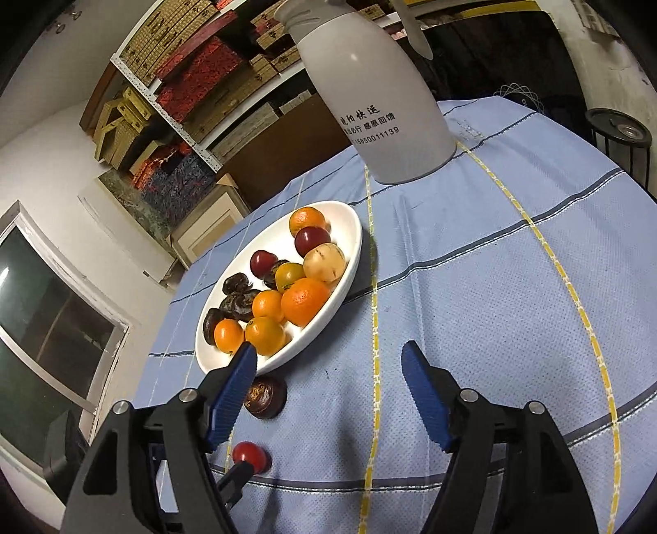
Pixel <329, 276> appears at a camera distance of 226 mm.
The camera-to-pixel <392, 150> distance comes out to 277 mm.
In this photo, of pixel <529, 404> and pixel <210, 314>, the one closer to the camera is pixel <529, 404>.
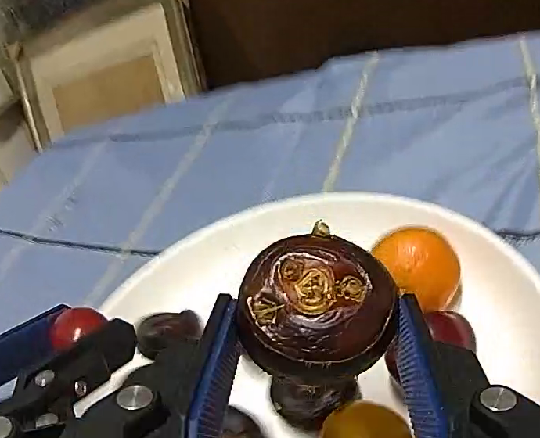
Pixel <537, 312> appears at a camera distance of 182 mm.
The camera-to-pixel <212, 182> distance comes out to 413 mm.
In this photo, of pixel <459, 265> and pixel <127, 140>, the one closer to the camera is pixel <459, 265>.
